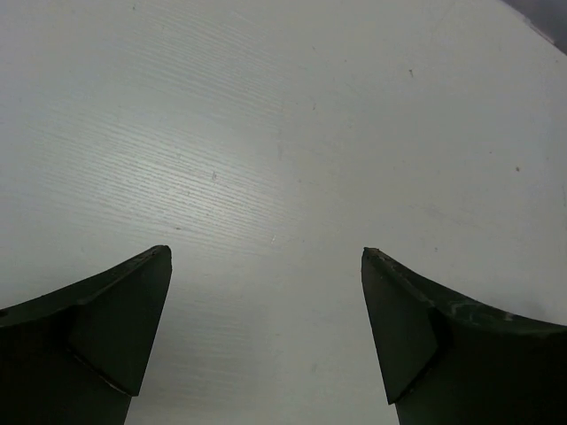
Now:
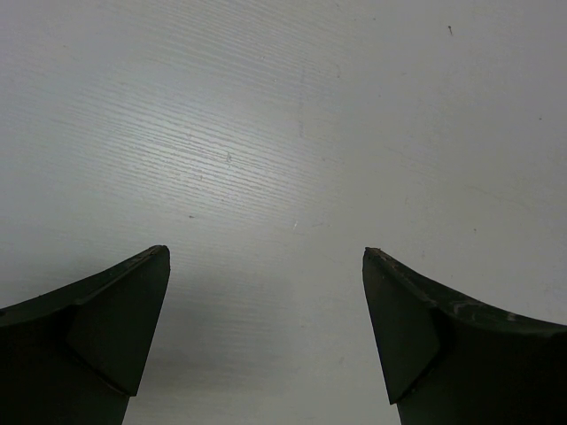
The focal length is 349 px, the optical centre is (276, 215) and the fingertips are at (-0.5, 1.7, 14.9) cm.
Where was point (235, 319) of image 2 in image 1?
[215, 325]
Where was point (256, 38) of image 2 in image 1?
[241, 72]
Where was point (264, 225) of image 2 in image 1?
[244, 238]
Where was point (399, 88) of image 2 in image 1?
[366, 120]
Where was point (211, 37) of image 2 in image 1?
[201, 70]
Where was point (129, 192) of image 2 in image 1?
[122, 204]
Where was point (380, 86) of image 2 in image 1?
[350, 118]
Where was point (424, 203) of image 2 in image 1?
[390, 222]
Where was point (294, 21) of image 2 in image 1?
[275, 60]
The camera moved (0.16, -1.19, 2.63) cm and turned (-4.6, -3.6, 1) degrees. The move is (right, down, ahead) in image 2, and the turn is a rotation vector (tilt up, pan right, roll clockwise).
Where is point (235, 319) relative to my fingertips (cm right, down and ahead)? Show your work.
In image 1: (215, 325)
Lens distortion: small
Corrected for the turn = (215, 325) rotated by (4.6, 3.6, -1) degrees = (240, 295)
Disparity in y = 295 - 319 = -24 px
Pixels from centre = 295 - 215 = 80 px
Depth = (focal length * move down - pixels from centre * move ahead) / disparity = (349 * (-1.19) - 80 * 2.63) / (-24) = (-415.31 - 210.4) / (-24) = -625.71 / (-24) = 26.1 cm
Right of the camera = (x - centre x) * depth / focal length = (235 - 276) * 26.1 / 349 = -3.1 cm
Down from the camera = (y - centre y) * depth / focal length = (319 - 215) * 26.1 / 349 = 7.8 cm
Offset = (right, down, depth) - fingertips = (-3.1, 7.8, 26.1) - (-0.5, 1.7, 14.9) = (-2.6, 6.1, 11.2) cm
Between the fingers? no
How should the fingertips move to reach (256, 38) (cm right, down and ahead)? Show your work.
In image 1: (241, 72)
Lens distortion: small
Corrected for the turn = (241, 72) rotated by (4.6, 3.6, -1) degrees = (259, 39)
Disparity in x = 259 - 256 = 3 px, too small to triangulate
Estimated depth ~ 26.9 cm
Right of the camera ~ -1.6 cm
Down from the camera ~ -13.8 cm
Offset = (right, down, depth) - fingertips = (-1.6, -13.8, 26.9) - (-0.5, 1.7, 14.9) = (-1.1, -15.5, 12.0) cm
Between the fingers? no
